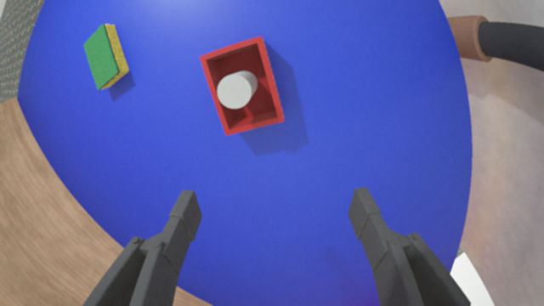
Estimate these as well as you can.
distance camera the sponge near <105, 56>
In millimetres, please. Use a full sentence. -> The z-distance from the camera to the sponge near <105, 56> is 190 mm.
I'm checking: the tray near <262, 97> further than 200 mm from the camera? (yes/no) -> Yes
Let me know the depth of the cylinder near <237, 89>. In millimetres, please. Use a full sentence. -> The cylinder near <237, 89> has a depth from the camera of 179 mm.
What depth would a depth sensor at the camera report for pixel <154, 100>, in millimetres? Use a full sentence. -> From the viewpoint of this photo, pixel <154, 100> is 252 mm away.
Does the camera see pixel <455, 143> from a shorter distance than pixel <246, 61>? (yes/no) -> No
camera to pixel <458, 147> distance pls
In millimetres, please. Use a full sentence. -> Pixel <458, 147> is at a depth of 274 mm.
how far apart the cylinder near <237, 89> and the sponge near <105, 56>
In millimetres, please. Use a full sentence. -> The sponge near <105, 56> lies at a distance from the cylinder near <237, 89> of about 224 mm.
From where this photo was taken, how far away is pixel <127, 147>, in millimetres? Use a full sentence. -> From the lens, pixel <127, 147> is about 288 mm away.
